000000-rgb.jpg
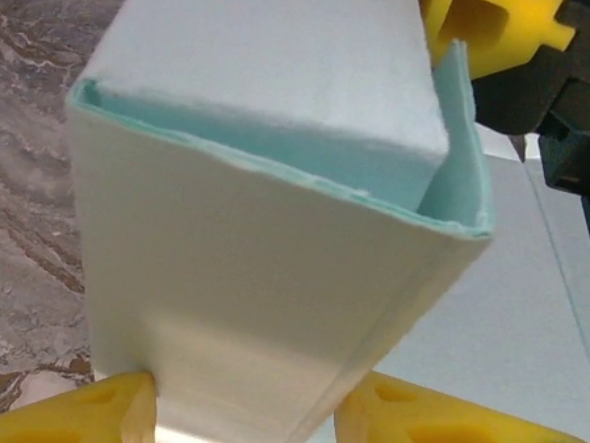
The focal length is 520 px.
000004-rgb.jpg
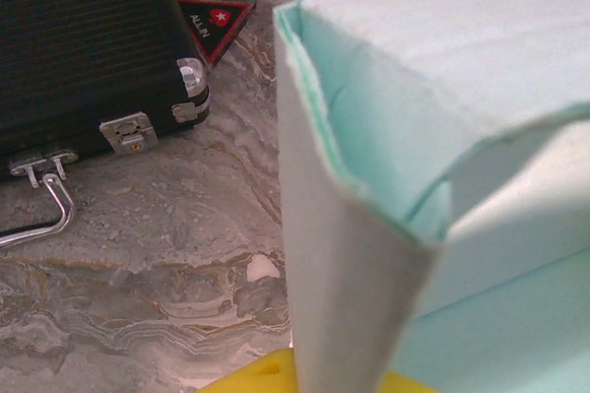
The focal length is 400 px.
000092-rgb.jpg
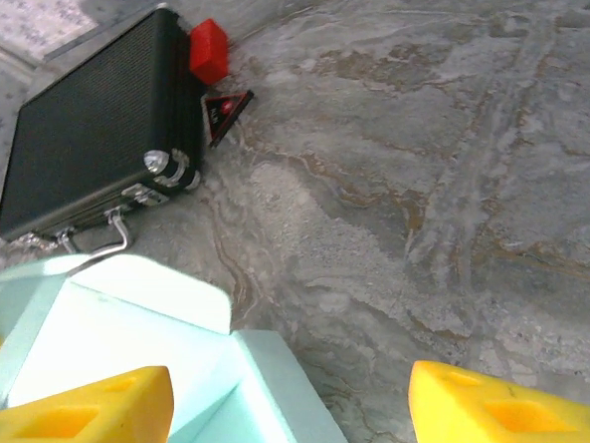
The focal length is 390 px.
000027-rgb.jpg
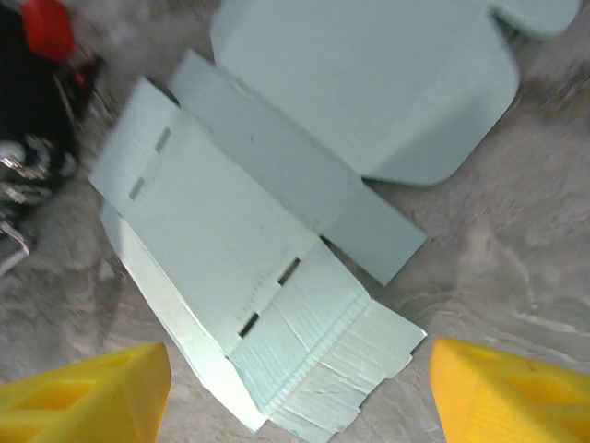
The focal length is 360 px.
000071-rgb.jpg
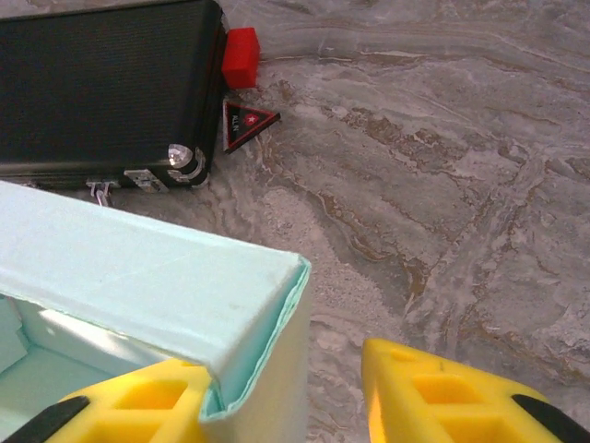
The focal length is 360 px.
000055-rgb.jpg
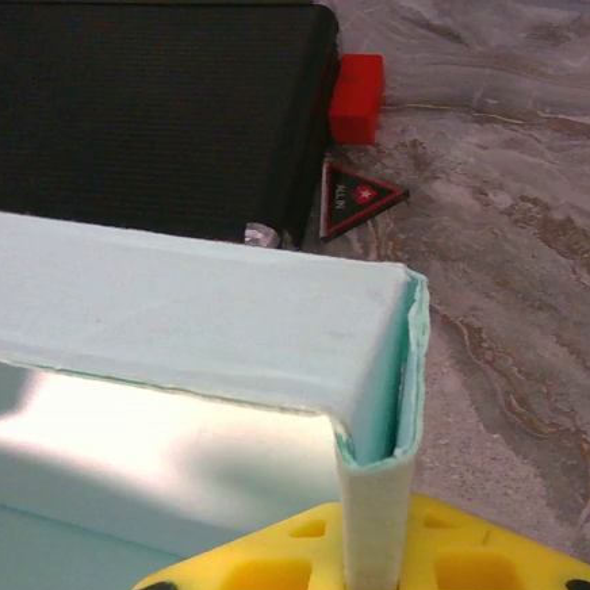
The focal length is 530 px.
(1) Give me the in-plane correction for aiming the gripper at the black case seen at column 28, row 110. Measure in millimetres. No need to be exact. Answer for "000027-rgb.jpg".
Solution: Adjust 245 mm to the left and 25 mm up.
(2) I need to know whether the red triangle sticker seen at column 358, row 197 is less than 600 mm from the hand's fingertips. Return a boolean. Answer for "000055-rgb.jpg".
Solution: True
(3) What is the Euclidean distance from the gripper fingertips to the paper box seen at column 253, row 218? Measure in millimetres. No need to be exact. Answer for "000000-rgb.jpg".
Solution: Distance is 49 mm.
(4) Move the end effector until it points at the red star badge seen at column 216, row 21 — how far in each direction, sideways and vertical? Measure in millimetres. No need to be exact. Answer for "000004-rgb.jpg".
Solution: About 73 mm to the left and 83 mm up.
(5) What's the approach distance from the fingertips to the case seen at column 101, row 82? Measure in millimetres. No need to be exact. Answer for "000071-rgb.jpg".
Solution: The case seen at column 101, row 82: 310 mm.
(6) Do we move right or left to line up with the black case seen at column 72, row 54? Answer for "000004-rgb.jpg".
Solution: Confirmed: left.
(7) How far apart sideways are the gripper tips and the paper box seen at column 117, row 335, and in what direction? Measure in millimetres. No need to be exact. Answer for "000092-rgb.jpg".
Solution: It comes to 99 mm to the left.
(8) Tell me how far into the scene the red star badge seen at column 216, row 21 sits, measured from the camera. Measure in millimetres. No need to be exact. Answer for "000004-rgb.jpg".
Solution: Approximately 293 mm.
